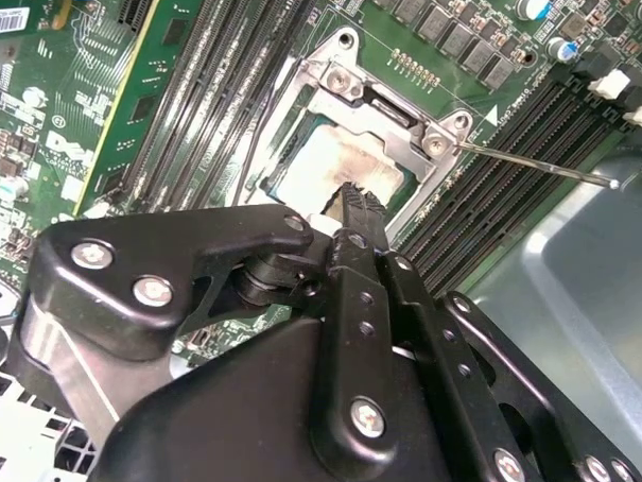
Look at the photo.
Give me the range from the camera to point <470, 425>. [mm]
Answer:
around 70 millimetres
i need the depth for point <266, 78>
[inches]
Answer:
around 6.3 inches
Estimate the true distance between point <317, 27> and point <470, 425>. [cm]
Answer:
around 13.7 centimetres
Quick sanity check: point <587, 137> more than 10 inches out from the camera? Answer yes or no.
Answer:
no
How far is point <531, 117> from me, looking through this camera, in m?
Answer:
around 0.162 metres
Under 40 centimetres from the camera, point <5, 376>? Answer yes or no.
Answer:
yes
